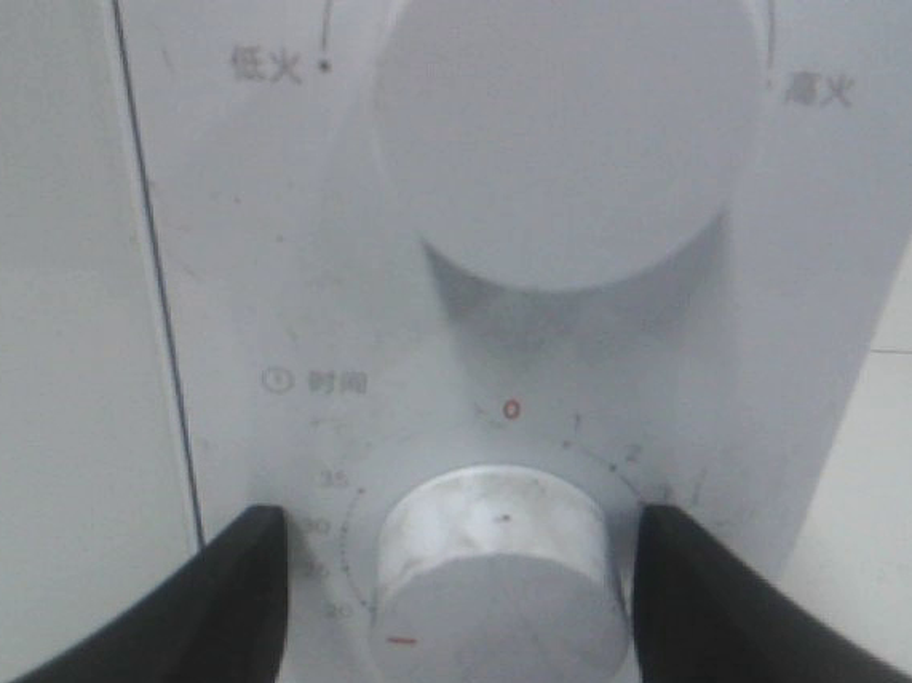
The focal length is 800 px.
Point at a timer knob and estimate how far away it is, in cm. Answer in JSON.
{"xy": [494, 591], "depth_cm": 10.6}
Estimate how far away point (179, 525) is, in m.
0.122
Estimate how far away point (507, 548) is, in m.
0.104
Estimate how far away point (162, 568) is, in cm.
12.7
